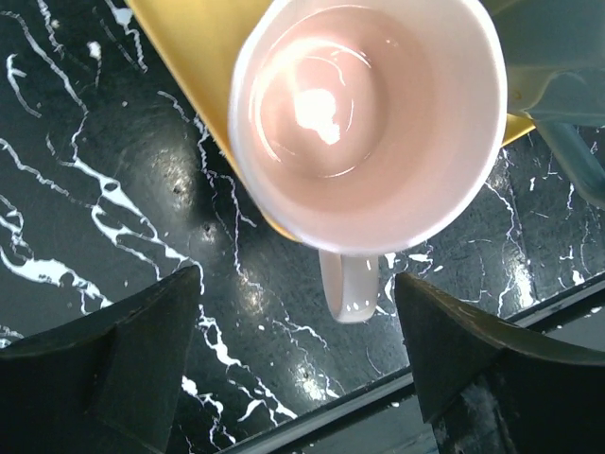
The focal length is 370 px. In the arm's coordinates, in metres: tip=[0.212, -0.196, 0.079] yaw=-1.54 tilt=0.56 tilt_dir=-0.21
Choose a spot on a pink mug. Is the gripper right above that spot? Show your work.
Pink mug: pixel (369, 124)
Spot straight below the gripper: (284, 234)
Offset right in the image ≈ 0.045 m
Offset up in the image ≈ 0.058 m
Image right, in the arm's axes = (cos(yaw), sin(yaw)) = (cos(-1.54), sin(-1.54)) = (0.031, -1.000)
Image up, in the arm's axes = (-sin(yaw), cos(yaw)) = (1.000, 0.031)
Move = offset right · image right + offset up · image up = 0.045 · (0.031, -1.000) + 0.058 · (1.000, 0.031) = (0.059, -0.043) m
Target = tip + move = (0.212, -0.196) + (0.059, -0.043) = (0.271, -0.239) m
Length of the move = √(0.059² + (-0.043)²) = 0.073 m
Lined up (within 0.02 m)? 0.073 ≥ 0.02, so no
